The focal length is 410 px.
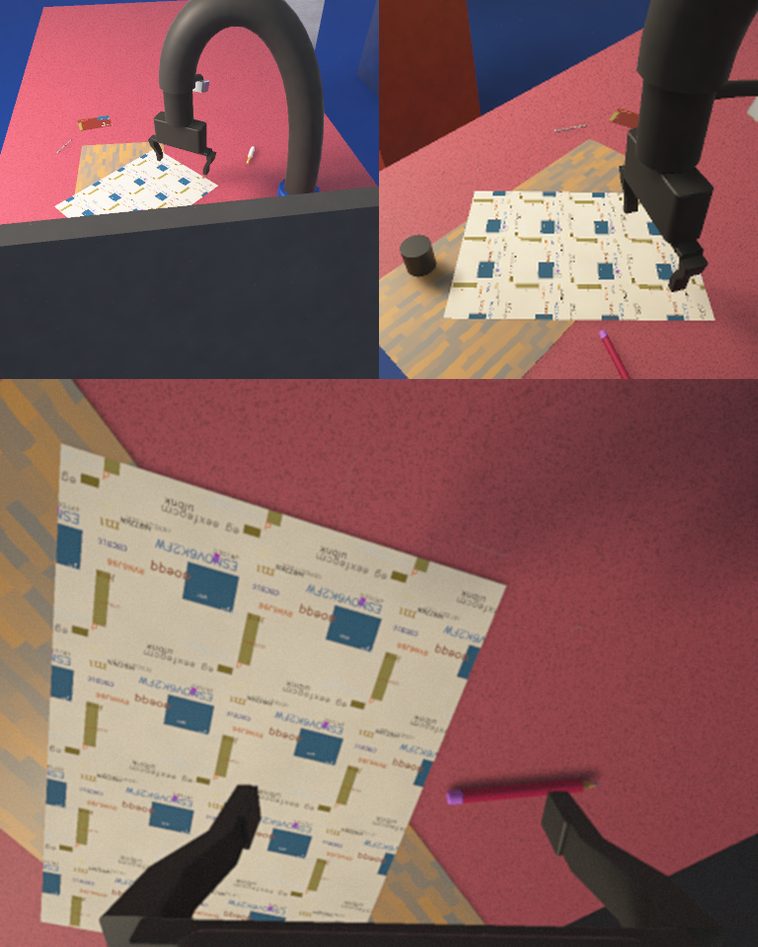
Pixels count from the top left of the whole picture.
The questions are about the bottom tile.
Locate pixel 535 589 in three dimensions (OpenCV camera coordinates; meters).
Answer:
(0.078, -0.037, 0.206)

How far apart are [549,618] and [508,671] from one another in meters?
0.035

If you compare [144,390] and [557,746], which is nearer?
[144,390]

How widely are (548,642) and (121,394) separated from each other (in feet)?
0.745

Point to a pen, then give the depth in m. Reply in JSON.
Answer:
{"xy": [517, 790], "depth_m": 0.240}

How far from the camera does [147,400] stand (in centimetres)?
17.3

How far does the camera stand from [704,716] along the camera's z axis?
0.768ft

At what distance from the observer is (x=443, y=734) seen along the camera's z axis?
232mm

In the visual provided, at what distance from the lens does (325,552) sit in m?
0.196

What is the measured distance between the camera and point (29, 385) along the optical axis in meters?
0.169

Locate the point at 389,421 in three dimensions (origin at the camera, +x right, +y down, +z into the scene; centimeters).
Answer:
(0.4, -10.5, 17.9)

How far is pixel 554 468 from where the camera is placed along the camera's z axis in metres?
0.187

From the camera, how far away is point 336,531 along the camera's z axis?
194 millimetres

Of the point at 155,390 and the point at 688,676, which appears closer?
the point at 155,390

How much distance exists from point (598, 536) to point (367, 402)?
0.406 ft

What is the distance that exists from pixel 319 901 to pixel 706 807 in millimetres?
256

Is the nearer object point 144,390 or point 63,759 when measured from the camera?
point 144,390

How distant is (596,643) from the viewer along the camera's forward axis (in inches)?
8.54
